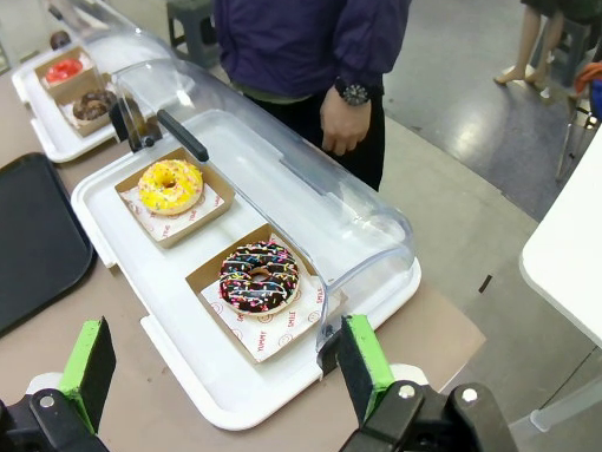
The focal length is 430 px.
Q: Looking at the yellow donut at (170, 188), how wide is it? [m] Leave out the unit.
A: 0.095
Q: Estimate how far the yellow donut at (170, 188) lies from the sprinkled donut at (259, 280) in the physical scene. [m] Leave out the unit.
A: 0.208
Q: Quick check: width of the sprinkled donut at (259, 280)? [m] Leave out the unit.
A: 0.090
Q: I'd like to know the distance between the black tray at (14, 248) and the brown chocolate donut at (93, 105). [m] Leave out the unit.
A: 0.322
